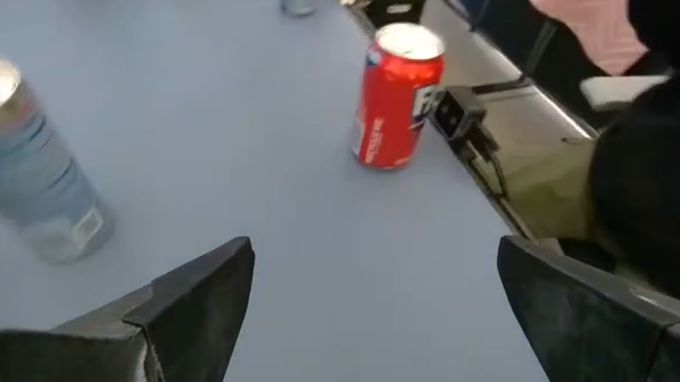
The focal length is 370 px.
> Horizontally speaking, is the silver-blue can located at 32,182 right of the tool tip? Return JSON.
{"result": false}
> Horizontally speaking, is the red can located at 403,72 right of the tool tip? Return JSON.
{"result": true}
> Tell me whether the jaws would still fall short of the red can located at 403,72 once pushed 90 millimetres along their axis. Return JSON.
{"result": true}
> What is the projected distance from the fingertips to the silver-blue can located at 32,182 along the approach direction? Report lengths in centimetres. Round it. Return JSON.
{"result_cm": 11}
